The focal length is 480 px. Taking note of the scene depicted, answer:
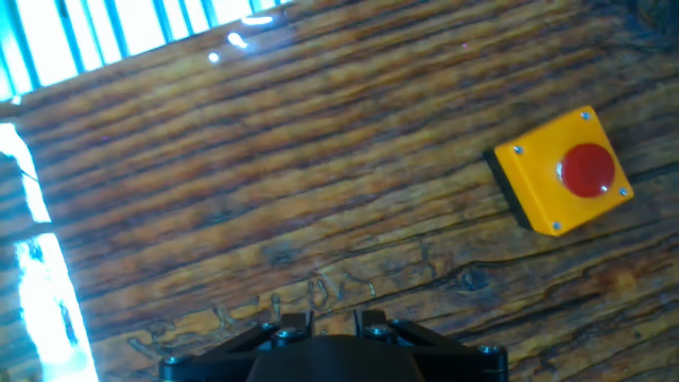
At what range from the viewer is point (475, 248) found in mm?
425

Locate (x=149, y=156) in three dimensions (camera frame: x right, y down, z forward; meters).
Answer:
(-0.165, -0.026, 0.411)

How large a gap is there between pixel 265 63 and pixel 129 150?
0.137 m

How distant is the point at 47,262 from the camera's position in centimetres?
40.8

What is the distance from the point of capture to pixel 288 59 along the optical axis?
415 millimetres

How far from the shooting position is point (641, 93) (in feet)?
1.413

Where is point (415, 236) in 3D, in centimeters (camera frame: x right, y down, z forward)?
(6.4, 4.4, 42.3)

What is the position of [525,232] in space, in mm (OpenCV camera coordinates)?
(163, 41, 427)

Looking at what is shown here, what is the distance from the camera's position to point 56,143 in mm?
407

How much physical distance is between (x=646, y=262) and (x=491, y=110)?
0.196 m

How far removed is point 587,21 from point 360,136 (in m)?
0.226

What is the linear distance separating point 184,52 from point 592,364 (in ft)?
1.480

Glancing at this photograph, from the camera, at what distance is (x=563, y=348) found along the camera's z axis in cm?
42.9

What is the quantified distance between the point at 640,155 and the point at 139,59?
447 mm

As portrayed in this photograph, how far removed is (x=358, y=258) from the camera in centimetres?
42.0

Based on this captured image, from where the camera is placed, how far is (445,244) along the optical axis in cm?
42.4

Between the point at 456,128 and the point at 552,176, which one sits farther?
the point at 456,128

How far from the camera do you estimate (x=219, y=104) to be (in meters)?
0.413

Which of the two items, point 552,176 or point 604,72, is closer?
point 552,176

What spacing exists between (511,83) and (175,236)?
1.057ft

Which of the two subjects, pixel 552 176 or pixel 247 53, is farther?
pixel 247 53
